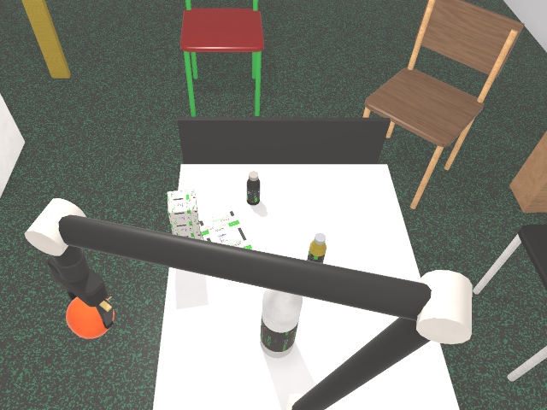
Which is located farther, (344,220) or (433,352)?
(344,220)

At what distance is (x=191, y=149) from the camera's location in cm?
163.9

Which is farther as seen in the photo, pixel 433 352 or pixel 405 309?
pixel 433 352

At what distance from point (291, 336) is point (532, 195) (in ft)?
5.725

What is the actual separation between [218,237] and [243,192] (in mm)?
202

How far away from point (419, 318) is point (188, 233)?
0.839 metres

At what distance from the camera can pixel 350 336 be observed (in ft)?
3.856

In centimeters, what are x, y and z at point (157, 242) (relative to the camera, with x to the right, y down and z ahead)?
(-14.3, 4.6, 55.0)

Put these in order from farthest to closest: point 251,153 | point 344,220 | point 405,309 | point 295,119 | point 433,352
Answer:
point 251,153
point 295,119
point 344,220
point 433,352
point 405,309

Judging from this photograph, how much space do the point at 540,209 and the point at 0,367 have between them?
2.541 metres

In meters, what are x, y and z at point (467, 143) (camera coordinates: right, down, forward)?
(1.144, -0.364, 2.628)

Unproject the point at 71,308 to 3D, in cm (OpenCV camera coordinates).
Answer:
(-35.5, 18.2, 78.5)

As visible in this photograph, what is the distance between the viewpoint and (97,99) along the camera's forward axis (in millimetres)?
2719

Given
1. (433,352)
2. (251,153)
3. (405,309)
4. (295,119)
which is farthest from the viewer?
(251,153)

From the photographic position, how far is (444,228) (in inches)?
87.12

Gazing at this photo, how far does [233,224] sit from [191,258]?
0.839m

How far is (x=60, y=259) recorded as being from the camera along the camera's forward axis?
63.7 centimetres

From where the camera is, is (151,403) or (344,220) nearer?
(344,220)

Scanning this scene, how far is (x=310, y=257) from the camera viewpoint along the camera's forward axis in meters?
1.246

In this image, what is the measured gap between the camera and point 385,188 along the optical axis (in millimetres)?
1518

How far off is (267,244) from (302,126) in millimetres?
477

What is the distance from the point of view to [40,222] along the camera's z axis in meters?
0.582

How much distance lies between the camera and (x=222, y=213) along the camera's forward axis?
1397 millimetres
